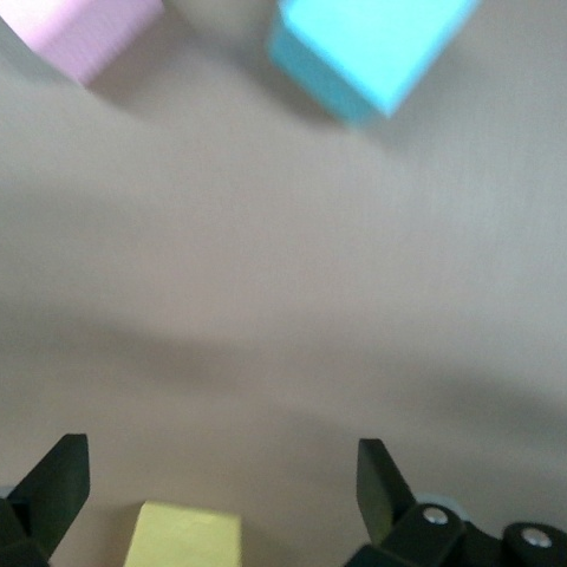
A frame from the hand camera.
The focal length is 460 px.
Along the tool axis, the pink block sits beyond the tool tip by 5 cm.
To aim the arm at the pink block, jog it 7 cm left and 17 cm up.
